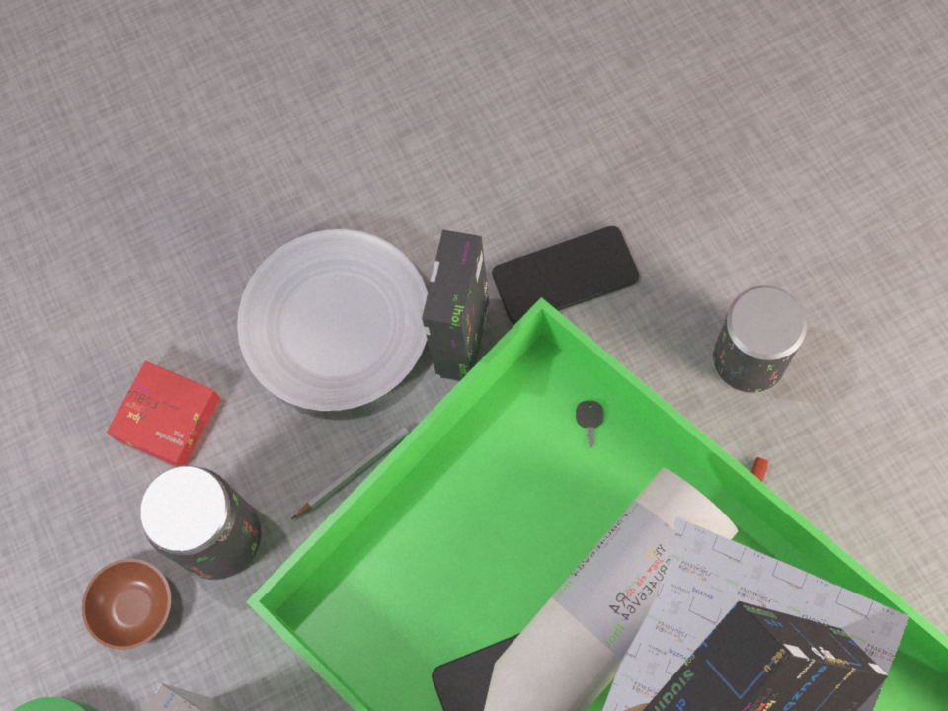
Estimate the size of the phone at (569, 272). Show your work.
Real size ≈ 14.1 cm
Edges: (501, 296), (629, 252)
Size in the image = √((629 - 501)² + (296 - 252)²) = 135 px
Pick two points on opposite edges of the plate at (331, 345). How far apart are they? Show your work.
Real size ≈ 19.6 cm
Edges: (330, 410), (333, 229)
Size in the image = √((333 - 330)² + (410 - 229)²) = 181 px
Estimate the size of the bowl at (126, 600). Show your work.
Real size ≈ 8.5 cm
Edges: (126, 559), (126, 649)
Size in the image = 649 - 559 = 90 px
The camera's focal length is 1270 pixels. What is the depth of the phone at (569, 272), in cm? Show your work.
Distance = focal length × real size / size in the image = 1270 × 14.1 / 135 = 132.6 cm
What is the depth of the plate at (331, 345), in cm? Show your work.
Distance = focal length × real size / size in the image = 1270 × 19.6 / 181 = 137.5 cm
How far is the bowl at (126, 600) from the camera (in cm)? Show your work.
Distance = focal length × real size / size in the image = 1270 × 8.5 / 90 = 119.9 cm
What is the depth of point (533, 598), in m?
1.216
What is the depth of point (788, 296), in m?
1.189
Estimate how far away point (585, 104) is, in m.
1.391
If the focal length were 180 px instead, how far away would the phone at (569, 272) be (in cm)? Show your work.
Distance = focal length × real size / size in the image = 180 × 14.1 / 135 = 18.8 cm
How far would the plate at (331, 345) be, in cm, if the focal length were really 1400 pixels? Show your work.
Distance = focal length × real size / size in the image = 1400 × 19.6 / 181 = 151.6 cm
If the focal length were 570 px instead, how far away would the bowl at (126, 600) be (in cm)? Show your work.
Distance = focal length × real size / size in the image = 570 × 8.5 / 90 = 53.8 cm
